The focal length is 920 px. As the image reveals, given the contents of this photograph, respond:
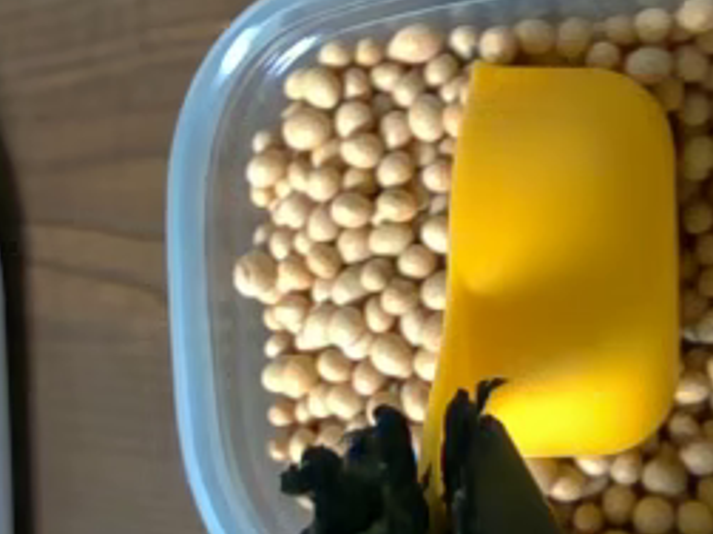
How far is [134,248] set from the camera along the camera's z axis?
286 millimetres

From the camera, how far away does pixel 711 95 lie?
0.137m

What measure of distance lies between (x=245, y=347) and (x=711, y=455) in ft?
0.274

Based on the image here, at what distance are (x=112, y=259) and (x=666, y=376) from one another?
20.1 centimetres

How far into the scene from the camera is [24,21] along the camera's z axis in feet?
1.010

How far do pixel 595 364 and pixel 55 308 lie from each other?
22.3 cm

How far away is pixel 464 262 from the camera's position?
13.0cm

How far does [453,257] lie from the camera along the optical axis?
0.131 meters

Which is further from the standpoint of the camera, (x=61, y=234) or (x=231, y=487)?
(x=61, y=234)

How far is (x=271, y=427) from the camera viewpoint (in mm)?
177

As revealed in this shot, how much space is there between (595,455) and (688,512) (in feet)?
0.072

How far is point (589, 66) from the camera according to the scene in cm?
14.2

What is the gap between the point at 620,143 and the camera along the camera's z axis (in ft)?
0.436

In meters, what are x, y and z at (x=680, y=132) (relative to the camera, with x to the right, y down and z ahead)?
(0.051, -0.021, 0.140)

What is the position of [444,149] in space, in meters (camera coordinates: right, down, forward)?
(0.015, -0.020, 0.153)

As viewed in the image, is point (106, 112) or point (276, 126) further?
point (106, 112)

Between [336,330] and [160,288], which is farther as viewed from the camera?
[160,288]

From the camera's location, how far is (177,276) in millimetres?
173

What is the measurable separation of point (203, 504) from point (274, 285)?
4.1 centimetres

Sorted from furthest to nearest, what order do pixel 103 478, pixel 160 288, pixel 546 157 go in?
1. pixel 103 478
2. pixel 160 288
3. pixel 546 157

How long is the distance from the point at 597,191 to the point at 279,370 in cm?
6.9

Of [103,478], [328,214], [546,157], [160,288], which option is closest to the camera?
[546,157]

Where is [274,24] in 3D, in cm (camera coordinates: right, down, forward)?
(-1.4, -4.1, 15.5)
